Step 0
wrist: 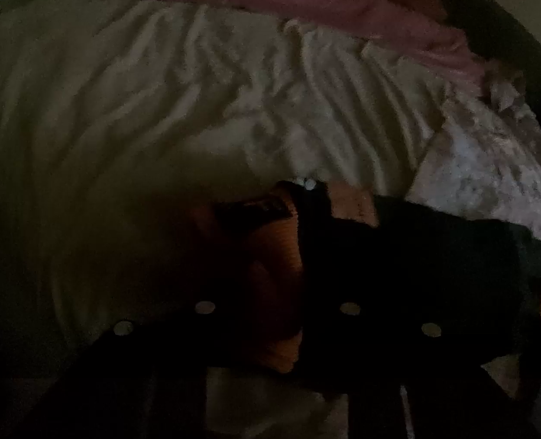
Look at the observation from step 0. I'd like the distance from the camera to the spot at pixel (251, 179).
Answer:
17.4 centimetres
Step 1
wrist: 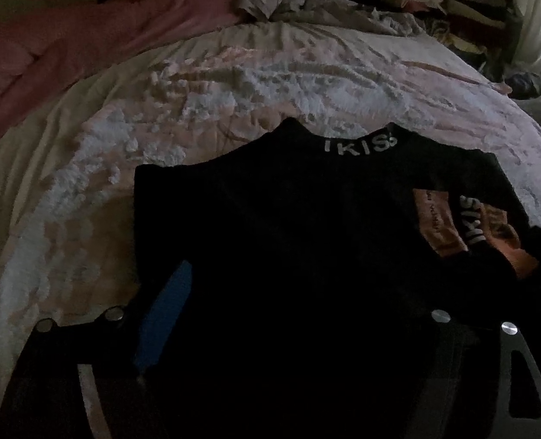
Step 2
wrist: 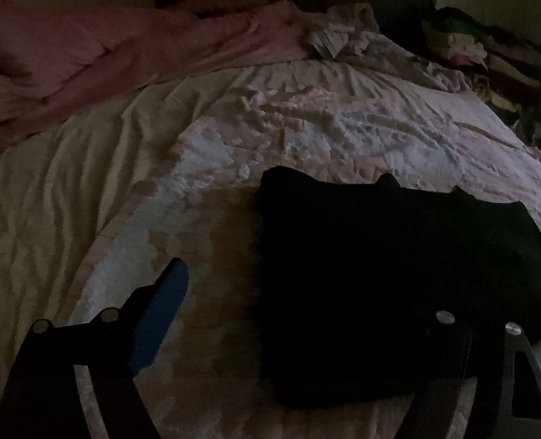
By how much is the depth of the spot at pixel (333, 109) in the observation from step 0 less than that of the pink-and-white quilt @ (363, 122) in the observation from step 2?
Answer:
19.8 centimetres
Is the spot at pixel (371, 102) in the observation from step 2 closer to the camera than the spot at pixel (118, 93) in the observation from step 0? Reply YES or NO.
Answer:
NO
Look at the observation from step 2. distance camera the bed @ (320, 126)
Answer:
42.7 centimetres
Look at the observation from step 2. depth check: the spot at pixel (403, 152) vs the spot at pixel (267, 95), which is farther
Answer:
The spot at pixel (267, 95)
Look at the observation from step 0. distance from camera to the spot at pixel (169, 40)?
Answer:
25.5 centimetres
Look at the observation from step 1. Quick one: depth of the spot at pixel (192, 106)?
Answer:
32.7 centimetres
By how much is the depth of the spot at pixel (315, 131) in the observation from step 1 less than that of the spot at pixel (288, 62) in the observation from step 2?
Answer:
45.9 centimetres
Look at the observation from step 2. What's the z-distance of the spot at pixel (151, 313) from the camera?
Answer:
7.9 centimetres
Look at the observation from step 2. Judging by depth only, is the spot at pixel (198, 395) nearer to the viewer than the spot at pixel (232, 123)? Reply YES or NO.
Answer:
YES
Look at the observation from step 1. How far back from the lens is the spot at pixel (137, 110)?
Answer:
33.5 centimetres
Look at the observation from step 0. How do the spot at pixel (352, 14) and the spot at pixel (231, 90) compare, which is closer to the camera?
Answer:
The spot at pixel (231, 90)
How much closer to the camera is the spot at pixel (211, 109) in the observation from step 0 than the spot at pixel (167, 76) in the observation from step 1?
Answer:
18.1 centimetres
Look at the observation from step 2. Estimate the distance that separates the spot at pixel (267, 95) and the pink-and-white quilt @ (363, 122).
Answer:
20.2 centimetres
